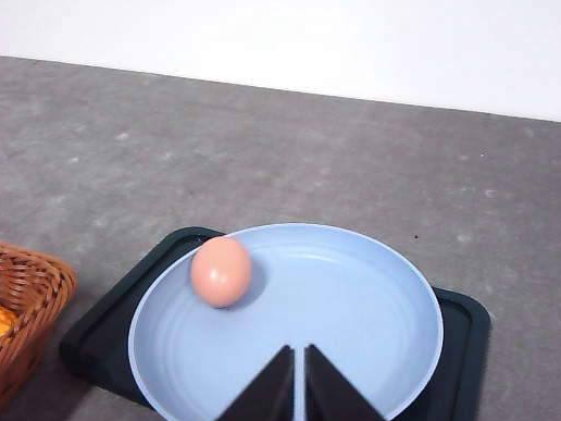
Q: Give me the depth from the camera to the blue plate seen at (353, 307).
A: 35.0 cm.
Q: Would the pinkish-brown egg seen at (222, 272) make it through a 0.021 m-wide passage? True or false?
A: False.
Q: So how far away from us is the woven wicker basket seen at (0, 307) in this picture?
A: 31.2 cm.
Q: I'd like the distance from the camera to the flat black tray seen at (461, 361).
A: 31.9 cm.
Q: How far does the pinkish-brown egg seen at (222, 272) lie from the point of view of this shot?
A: 33.7 cm.
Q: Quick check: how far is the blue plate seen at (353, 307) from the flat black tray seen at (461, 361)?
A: 7.9 cm.
